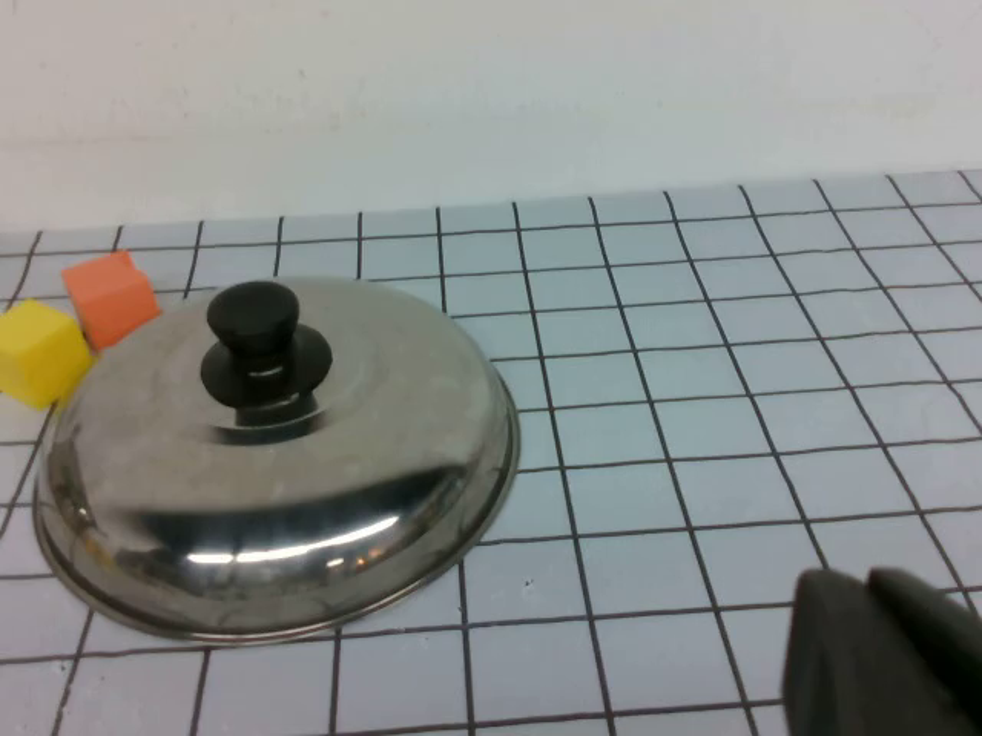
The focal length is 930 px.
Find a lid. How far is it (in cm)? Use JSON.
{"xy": [264, 482], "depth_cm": 36.4}
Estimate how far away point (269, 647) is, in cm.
35.2
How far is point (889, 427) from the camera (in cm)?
44.4
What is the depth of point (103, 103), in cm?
53.1
